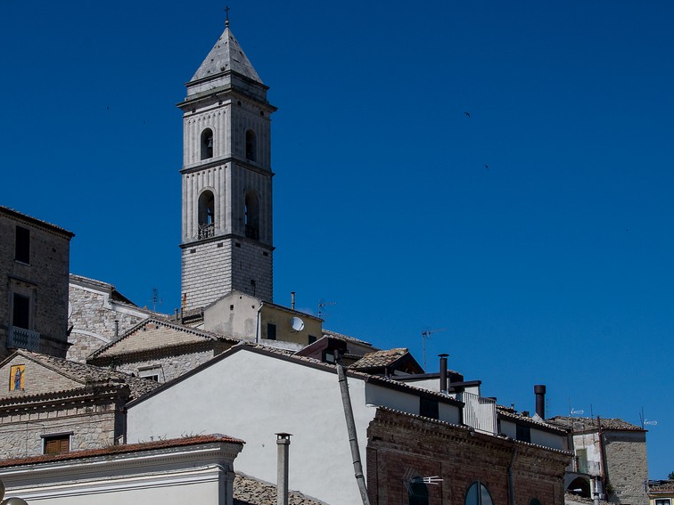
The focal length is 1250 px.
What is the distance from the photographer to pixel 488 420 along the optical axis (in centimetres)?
3524

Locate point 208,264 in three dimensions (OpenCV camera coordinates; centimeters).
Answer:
(-805, 78, 7812)

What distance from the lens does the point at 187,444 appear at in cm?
2275

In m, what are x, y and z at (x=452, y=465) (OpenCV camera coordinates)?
(3.02, 5.58, 32.72)

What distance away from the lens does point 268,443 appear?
30108 millimetres

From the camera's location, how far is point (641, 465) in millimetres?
67141

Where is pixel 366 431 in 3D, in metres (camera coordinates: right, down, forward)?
(0.70, 4.21, 29.38)

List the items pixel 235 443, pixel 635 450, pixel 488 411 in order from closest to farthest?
pixel 235 443
pixel 488 411
pixel 635 450

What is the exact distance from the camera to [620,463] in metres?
67.0

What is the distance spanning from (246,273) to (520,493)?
44116mm

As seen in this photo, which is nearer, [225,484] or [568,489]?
[225,484]

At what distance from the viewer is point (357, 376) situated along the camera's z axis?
97.6ft

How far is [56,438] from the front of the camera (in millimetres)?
33694

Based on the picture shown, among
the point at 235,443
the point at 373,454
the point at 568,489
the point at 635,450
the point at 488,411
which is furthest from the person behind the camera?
the point at 635,450

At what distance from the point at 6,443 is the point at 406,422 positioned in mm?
11153

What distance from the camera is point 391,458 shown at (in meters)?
30.2

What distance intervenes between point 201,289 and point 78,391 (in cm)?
4446

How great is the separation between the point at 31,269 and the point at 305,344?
58.2 ft

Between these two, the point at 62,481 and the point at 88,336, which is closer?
the point at 62,481

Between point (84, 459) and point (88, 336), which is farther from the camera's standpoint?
point (88, 336)

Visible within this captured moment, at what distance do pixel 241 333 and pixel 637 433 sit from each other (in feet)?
77.0

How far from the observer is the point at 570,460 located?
3871cm

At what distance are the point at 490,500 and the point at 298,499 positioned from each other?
7.79 m
